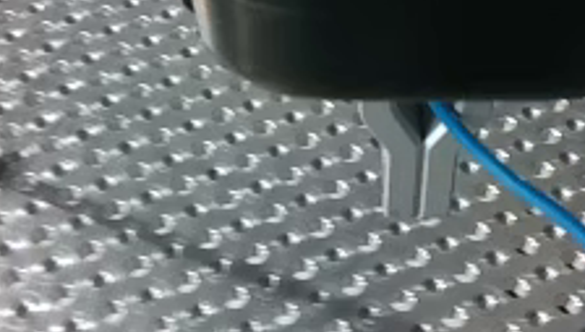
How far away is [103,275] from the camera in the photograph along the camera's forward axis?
311 millimetres

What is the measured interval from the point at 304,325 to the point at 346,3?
21.8 cm

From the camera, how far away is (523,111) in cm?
35.7

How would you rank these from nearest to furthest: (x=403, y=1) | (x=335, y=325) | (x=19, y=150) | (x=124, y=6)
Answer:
(x=403, y=1) < (x=335, y=325) < (x=19, y=150) < (x=124, y=6)

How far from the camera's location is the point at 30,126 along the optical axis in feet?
1.158

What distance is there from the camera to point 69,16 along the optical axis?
39.5 centimetres

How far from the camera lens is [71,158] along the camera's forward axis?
343 millimetres

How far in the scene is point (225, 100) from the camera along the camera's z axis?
361mm

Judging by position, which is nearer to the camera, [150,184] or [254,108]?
[150,184]

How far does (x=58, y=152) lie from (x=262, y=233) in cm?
9.6

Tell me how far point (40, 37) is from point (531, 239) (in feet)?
0.798

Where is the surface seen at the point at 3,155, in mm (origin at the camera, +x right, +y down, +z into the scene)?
(-121, -5, 345)

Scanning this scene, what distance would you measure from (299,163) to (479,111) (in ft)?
0.279

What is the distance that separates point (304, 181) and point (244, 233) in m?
0.035

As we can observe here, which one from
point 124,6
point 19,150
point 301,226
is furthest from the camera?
point 124,6

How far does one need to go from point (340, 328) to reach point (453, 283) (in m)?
0.047

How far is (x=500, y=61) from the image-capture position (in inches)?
3.85

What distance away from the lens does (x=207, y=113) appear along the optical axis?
1.170 ft

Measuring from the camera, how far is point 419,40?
9.6cm

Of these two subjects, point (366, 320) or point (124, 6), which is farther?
point (124, 6)

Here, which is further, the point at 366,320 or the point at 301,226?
the point at 301,226

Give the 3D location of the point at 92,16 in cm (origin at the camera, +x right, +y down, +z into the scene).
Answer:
(-9.7, -7.3, 39.4)

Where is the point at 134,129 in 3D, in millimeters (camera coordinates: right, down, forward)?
(-68, -16, 352)
